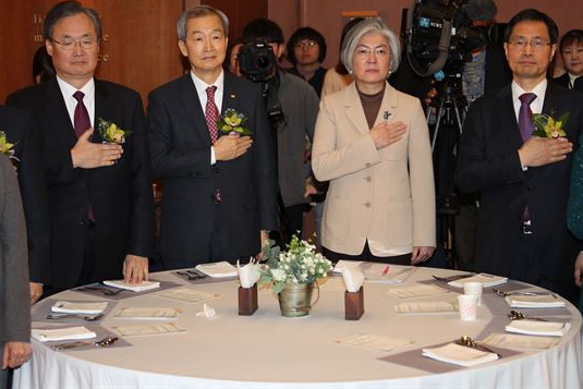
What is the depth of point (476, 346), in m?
2.588
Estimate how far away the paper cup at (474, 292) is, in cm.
298.6
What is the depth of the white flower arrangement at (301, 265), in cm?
292.8
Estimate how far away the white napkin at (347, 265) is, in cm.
368.7
